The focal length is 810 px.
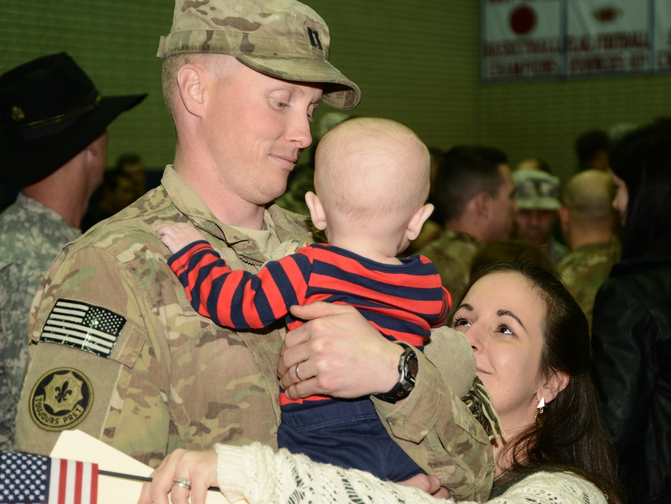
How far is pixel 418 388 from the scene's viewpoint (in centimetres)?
155

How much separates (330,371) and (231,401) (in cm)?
24

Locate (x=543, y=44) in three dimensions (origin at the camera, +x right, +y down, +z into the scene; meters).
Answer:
(2.70, -2.70, 10.50)

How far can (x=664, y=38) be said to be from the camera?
384 inches

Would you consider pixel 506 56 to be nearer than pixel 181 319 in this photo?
No

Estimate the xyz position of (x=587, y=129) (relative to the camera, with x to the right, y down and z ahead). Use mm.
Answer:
(3315, -1608, 10630)

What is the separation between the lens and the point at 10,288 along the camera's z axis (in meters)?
3.03

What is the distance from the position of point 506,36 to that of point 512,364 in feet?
30.6

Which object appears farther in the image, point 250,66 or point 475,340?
point 475,340

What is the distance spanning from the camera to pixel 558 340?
2.39 metres

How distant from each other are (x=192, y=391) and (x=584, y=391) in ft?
4.36

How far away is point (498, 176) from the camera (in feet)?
15.8

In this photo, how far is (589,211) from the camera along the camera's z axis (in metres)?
4.45

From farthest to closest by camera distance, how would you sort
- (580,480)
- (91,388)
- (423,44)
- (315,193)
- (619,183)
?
(423,44), (619,183), (580,480), (315,193), (91,388)

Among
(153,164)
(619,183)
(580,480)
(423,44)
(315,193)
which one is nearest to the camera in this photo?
(315,193)

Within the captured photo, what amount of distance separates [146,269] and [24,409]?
0.33 meters

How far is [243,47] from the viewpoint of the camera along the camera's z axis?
170cm

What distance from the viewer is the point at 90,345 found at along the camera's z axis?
1429 millimetres

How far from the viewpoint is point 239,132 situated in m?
1.74

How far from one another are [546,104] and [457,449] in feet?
32.3

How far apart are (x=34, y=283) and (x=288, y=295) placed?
181 centimetres

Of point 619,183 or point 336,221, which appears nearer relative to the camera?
point 336,221

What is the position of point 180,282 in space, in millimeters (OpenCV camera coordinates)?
(-304, 59, 1593)
